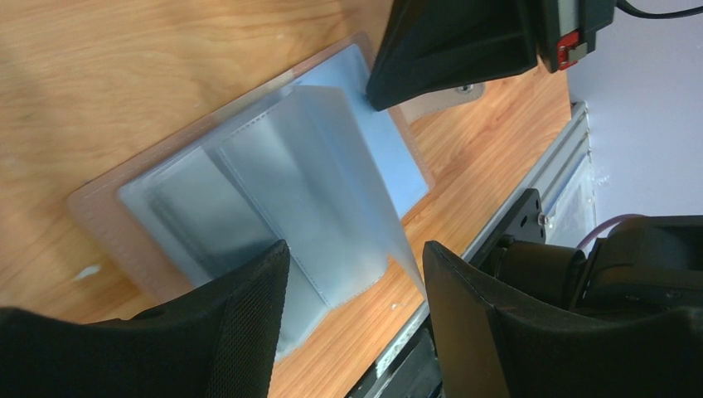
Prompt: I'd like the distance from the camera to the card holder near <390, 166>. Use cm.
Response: 20.6cm.

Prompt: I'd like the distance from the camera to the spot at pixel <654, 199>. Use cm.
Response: 49.6cm.

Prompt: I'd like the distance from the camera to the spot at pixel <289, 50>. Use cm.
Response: 16.6cm.

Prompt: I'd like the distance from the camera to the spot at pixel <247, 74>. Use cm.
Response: 15.3cm.

